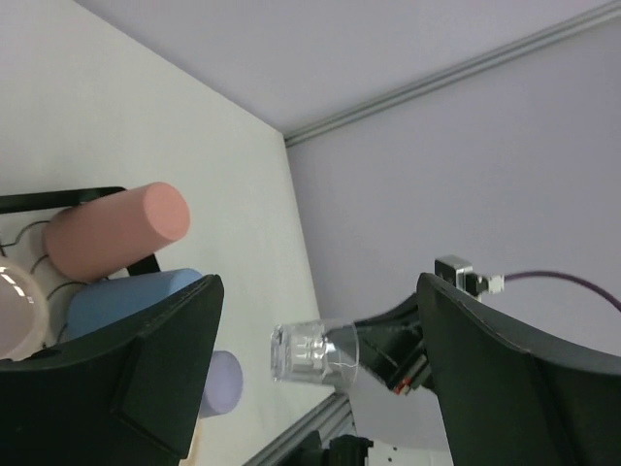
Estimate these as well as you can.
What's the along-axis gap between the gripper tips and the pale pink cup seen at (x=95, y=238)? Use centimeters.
14.9
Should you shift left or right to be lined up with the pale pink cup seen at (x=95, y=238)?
left
